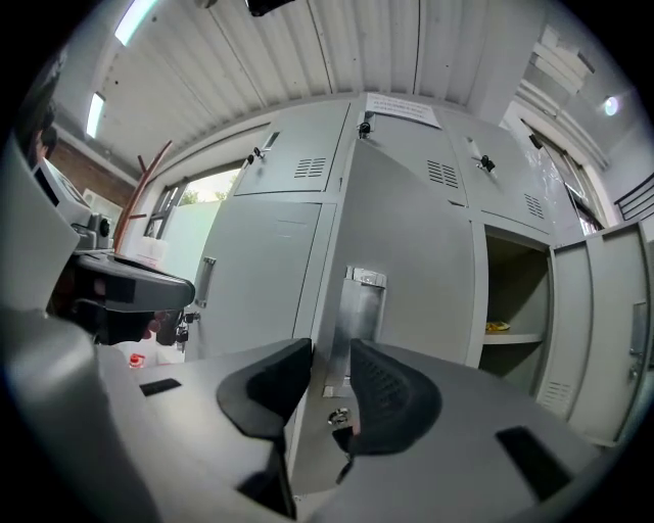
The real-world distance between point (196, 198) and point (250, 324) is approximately 2.570 m.
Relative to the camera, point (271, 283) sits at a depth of 0.269 m.
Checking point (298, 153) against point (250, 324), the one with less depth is point (250, 324).
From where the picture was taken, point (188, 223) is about 1.647 m away.
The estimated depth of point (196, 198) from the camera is 1.749 m.
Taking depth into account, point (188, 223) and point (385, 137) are 2.489 m apart.
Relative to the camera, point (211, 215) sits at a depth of 1.558 m.
